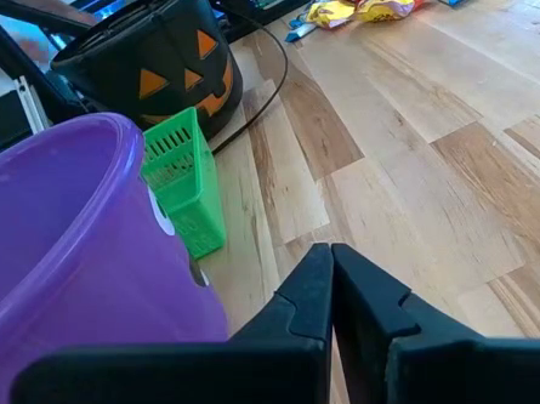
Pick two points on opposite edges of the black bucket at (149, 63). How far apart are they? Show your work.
Actual size ≈ 13.7 cm
Opposite edges: (103, 104), (225, 42)
Size in the image = sqrt((225 - 103)^2 + (104 - 42)^2) = 137 px
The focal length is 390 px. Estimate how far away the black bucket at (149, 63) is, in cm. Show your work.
Distance = focal length * actual size / size in the image = 390 * 13.7 / 137 = 39.0 cm
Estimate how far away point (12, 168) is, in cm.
21.7
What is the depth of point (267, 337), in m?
0.058
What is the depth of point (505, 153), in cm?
25.2
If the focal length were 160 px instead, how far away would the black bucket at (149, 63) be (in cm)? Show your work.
Distance = focal length * actual size / size in the image = 160 * 13.7 / 137 = 16.0 cm
